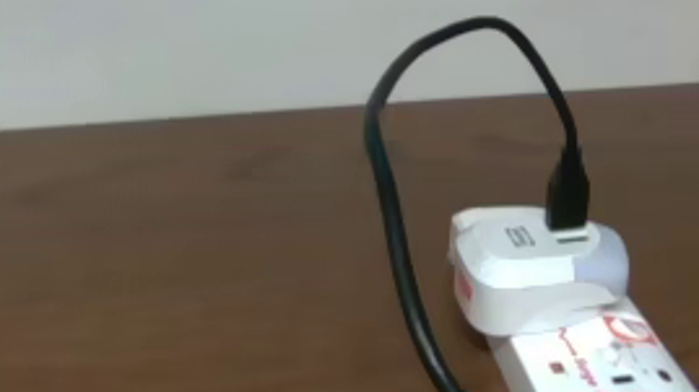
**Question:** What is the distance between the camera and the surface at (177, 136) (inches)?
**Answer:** Maybe 23.8 inches.

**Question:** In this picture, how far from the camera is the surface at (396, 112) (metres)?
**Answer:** Somewhere near 0.629 metres.

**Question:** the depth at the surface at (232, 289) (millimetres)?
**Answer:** The surface at (232, 289) sits about 435 millimetres away.

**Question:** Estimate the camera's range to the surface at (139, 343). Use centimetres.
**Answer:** The depth is 39.7 centimetres.

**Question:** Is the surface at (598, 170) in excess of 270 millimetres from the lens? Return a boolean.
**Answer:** true

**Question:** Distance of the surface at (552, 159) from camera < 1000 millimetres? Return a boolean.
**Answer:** true

